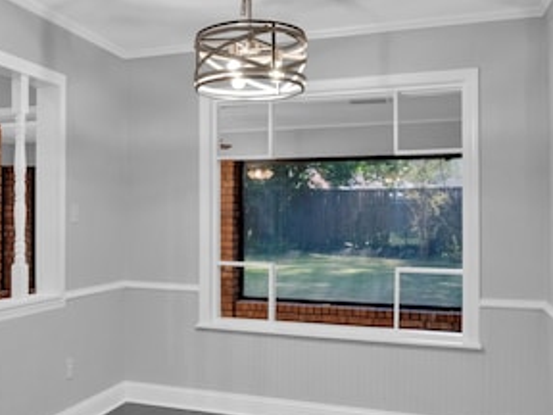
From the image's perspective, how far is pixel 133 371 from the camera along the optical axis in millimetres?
4562

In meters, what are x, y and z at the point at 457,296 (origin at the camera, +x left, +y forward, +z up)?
(-1.17, 4.48, -0.60)

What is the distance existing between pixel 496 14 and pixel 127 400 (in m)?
3.50

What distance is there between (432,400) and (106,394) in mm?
2133

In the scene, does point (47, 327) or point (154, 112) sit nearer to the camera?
point (47, 327)

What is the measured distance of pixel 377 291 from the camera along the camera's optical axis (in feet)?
15.6

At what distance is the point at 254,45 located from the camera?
2.59m

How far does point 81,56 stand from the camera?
405 cm

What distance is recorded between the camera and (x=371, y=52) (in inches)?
167

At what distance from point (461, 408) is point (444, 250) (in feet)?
3.28

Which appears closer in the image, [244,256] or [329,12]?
[329,12]

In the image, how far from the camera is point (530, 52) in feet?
13.2

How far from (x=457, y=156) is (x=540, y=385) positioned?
4.74 ft

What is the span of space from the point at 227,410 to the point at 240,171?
183cm

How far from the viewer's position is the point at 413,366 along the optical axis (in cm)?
414

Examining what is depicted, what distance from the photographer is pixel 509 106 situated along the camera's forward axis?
159 inches

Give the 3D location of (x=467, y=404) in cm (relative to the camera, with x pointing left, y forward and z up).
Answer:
(-113, 407, -120)

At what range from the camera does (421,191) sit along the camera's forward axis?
4.54m

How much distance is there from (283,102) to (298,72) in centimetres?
178

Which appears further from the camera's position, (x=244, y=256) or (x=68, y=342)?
(x=244, y=256)

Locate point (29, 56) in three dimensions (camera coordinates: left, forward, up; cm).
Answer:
(142, 351, 87)
